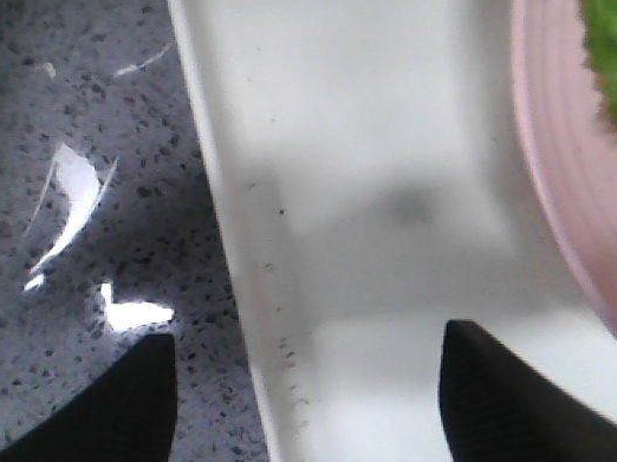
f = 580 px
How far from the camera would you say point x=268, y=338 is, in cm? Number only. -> 14.7
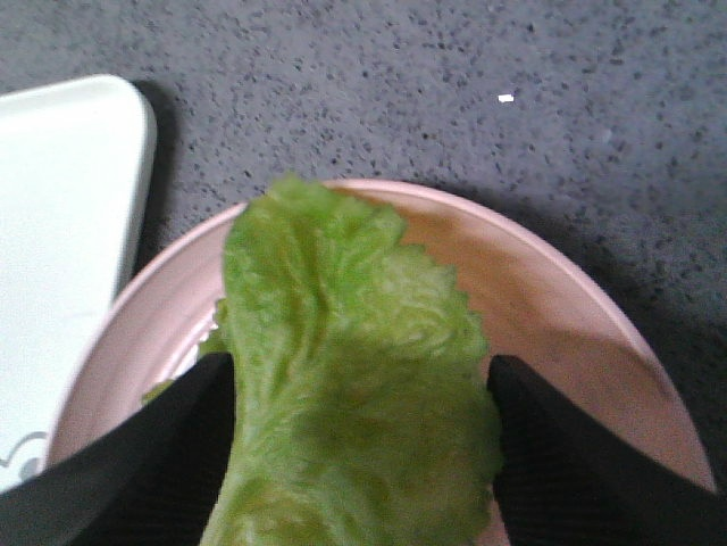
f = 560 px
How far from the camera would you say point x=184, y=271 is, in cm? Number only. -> 19.5
